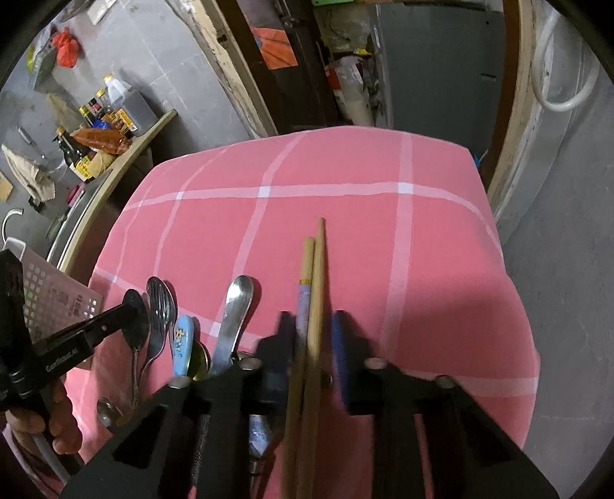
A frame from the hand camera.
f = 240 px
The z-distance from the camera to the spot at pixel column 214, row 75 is 41.8 cm.
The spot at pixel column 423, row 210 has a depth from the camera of 11.7 cm.
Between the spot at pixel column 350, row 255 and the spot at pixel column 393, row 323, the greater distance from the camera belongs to the spot at pixel column 350, row 255.
